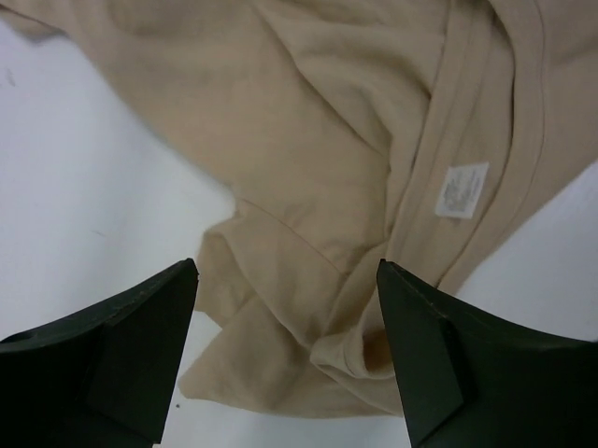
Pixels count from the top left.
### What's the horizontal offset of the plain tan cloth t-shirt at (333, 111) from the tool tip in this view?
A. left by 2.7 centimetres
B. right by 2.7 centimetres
B

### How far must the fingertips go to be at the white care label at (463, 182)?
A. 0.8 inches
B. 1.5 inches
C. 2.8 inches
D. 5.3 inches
D

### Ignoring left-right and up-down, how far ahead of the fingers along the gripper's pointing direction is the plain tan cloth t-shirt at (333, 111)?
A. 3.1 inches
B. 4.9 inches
B

